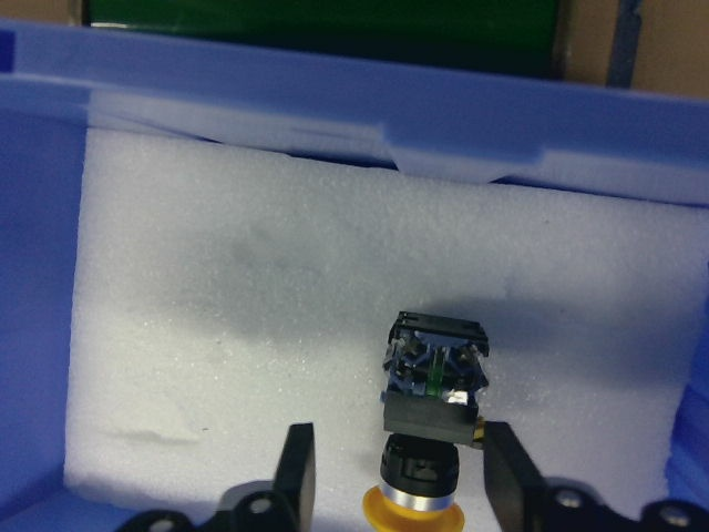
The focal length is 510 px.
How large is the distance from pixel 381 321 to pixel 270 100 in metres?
0.125

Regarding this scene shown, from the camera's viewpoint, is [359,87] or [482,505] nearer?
[359,87]

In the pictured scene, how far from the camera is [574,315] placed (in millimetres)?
199

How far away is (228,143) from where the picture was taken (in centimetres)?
20.4

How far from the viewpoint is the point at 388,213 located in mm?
204

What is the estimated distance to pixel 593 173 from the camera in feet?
0.414

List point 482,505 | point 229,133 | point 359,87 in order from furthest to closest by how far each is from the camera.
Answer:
1. point 482,505
2. point 229,133
3. point 359,87

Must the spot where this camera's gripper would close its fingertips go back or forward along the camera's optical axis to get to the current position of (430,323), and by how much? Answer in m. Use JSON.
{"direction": "forward", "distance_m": 0.031}

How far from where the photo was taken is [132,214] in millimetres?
219

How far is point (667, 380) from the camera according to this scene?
0.198 m

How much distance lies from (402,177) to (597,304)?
3.54 inches

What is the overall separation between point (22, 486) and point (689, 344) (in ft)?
0.935

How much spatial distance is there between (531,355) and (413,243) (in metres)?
0.064

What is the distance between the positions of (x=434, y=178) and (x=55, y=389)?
19.0 centimetres

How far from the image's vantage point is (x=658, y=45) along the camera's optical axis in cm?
21.1

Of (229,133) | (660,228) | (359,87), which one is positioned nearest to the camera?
(359,87)

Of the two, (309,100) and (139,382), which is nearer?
(309,100)

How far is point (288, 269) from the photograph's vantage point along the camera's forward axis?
0.698 feet

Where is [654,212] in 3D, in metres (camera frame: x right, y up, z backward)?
(0.110, 0.020, -0.191)

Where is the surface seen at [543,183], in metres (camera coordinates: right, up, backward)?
(0.065, 0.029, -0.180)

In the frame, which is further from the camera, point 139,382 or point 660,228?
point 139,382

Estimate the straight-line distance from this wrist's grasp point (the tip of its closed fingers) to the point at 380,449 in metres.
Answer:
0.059

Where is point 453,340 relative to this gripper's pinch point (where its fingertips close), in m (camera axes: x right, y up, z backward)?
(0.021, 0.032, -0.020)

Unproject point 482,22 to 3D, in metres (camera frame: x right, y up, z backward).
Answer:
(0.037, 0.072, -0.153)

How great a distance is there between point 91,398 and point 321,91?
20.0 centimetres

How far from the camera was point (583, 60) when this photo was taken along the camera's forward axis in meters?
0.215

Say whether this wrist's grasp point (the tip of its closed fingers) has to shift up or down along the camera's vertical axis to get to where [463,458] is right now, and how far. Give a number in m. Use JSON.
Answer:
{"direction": "down", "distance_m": 0.021}
